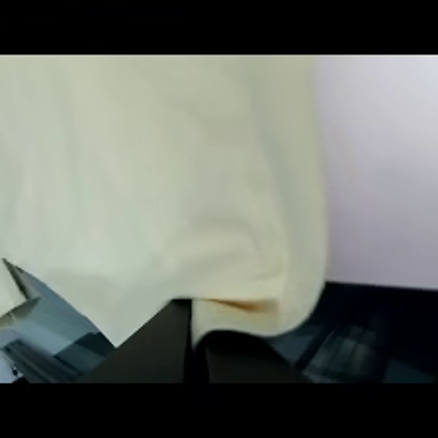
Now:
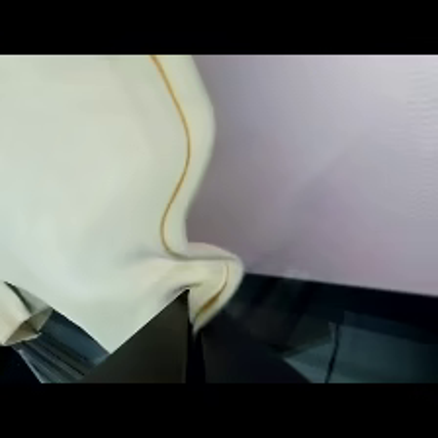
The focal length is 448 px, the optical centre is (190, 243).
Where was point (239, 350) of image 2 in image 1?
on the gripper
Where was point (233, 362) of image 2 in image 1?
on the gripper
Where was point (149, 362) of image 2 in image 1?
on the gripper
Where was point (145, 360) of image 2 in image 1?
on the gripper
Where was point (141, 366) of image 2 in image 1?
on the gripper
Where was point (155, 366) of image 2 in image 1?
on the gripper
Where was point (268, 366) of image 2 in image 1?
on the gripper
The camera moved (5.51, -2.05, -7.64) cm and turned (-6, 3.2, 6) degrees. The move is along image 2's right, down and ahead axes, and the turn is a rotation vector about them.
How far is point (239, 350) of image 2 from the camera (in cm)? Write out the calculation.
Same point in image 1: it moves with the camera, so can't triangulate
Depth by eye ≈ 13.8 cm
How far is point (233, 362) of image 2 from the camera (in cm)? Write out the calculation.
Same point in image 1: it moves with the camera, so can't triangulate
Depth by eye ≈ 13.2 cm
